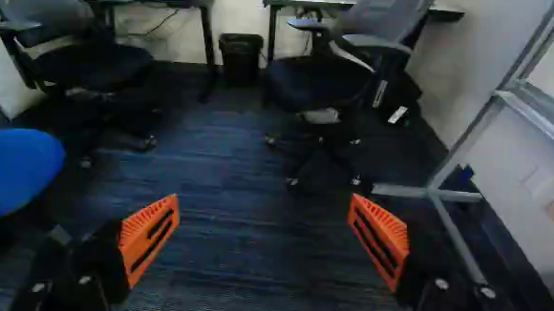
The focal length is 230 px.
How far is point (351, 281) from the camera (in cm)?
90.0
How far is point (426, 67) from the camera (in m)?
1.678
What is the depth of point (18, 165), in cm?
57.3
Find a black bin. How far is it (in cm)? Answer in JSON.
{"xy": [241, 49], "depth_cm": 192.0}
